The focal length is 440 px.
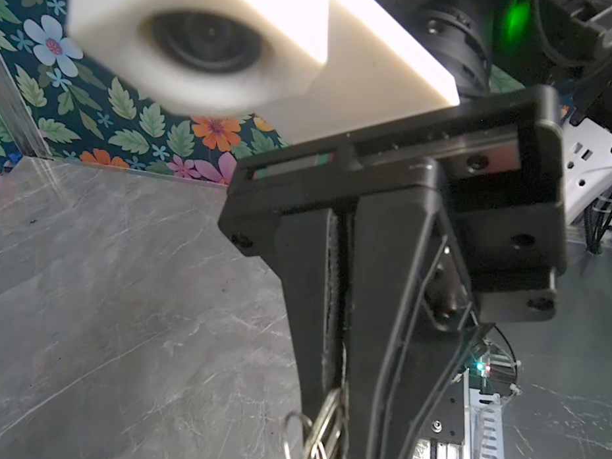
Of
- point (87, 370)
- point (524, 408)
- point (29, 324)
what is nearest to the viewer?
point (524, 408)

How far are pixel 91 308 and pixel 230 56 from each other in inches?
25.17

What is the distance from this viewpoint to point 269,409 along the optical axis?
0.534 m

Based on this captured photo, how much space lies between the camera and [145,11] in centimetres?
6.7

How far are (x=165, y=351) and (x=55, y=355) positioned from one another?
143 millimetres

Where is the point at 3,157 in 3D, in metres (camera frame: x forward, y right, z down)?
(0.846, -0.545, -0.115)

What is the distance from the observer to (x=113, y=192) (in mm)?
786

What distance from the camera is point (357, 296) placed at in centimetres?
10.8

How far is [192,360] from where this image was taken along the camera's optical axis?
57.8 centimetres

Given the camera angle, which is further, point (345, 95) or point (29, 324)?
point (29, 324)

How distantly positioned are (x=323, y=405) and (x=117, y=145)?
2.830 feet

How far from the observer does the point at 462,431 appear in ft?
1.643

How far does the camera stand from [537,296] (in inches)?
5.13

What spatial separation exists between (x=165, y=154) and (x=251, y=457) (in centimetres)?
56.2

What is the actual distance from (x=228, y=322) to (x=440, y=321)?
20.34 inches

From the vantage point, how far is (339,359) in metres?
0.111

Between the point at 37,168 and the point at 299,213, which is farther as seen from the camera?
the point at 37,168

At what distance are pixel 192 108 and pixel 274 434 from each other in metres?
0.496

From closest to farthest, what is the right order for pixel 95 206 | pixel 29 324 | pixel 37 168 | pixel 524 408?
pixel 524 408
pixel 29 324
pixel 95 206
pixel 37 168

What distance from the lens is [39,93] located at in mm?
825

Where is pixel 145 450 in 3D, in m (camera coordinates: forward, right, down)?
(0.502, -0.189, 0.245)

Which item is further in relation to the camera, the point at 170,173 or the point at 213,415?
the point at 170,173

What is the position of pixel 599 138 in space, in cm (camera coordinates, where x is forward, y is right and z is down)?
(37.7, 25.2, -7.1)
